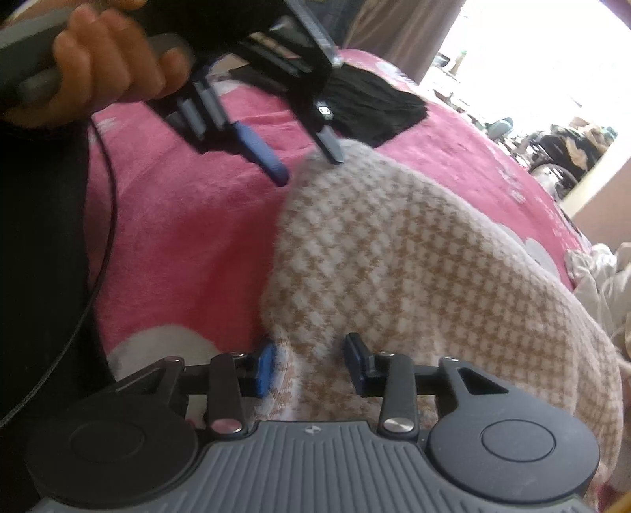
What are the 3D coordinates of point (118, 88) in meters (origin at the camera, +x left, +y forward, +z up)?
(0.083, 0.084, 0.078)

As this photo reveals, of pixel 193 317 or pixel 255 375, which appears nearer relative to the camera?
pixel 255 375

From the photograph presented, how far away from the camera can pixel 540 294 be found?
0.18 metres

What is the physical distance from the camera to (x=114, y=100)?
89mm

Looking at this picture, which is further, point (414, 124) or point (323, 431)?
point (414, 124)

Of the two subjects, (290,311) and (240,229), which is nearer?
(290,311)

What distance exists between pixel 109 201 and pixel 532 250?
514 millimetres

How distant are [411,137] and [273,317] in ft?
1.23

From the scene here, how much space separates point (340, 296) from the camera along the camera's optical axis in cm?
15.7

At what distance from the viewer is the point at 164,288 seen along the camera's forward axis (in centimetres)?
15.5

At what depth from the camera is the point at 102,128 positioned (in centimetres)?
20.7

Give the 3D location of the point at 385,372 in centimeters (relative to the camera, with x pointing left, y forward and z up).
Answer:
(-2.3, 9.4, -3.4)

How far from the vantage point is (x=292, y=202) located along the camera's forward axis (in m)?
0.17

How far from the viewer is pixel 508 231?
0.35 metres

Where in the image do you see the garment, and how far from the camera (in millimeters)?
[414,268], 180 millimeters

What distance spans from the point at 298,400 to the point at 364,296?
0.219ft

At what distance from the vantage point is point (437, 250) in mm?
185

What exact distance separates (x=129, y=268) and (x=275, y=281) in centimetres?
9.3
